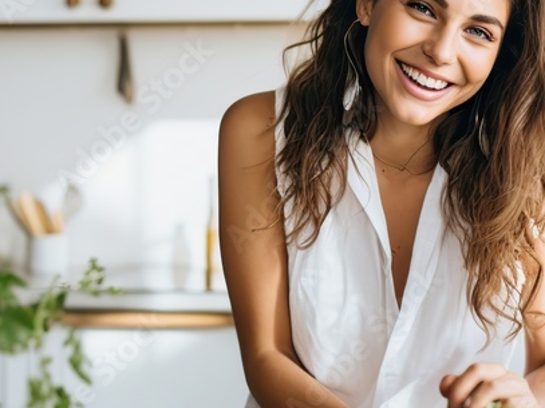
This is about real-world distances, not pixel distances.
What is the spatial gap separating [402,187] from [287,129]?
0.22 meters

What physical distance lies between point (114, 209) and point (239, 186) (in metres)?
1.72

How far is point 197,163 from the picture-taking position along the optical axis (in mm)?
3373

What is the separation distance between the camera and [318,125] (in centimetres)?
174

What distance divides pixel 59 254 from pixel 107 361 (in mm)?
559

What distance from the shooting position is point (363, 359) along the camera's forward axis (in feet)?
5.73

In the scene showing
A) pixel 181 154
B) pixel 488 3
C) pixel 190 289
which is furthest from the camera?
pixel 181 154

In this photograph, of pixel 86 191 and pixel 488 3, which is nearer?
pixel 488 3

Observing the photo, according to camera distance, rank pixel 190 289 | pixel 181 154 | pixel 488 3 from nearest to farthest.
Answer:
pixel 488 3
pixel 190 289
pixel 181 154

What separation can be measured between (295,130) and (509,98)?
0.36m

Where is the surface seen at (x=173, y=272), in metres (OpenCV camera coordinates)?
(-0.30, 0.21, 3.31)

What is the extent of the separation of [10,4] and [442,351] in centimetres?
192

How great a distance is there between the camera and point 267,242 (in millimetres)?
1733

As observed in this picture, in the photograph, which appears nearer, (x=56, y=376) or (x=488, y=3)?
(x=488, y=3)

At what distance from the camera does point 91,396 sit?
2883 millimetres

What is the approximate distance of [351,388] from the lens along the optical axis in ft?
5.73

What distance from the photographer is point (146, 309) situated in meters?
2.75

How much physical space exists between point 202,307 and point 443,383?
167cm

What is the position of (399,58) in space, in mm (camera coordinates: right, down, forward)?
(190, -219, 1570)

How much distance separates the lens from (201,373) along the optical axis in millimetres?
2764

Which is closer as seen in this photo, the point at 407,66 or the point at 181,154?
the point at 407,66

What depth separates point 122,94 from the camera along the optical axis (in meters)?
3.40

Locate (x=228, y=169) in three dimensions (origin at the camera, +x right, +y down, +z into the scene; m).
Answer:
(-0.07, -0.06, 1.78)
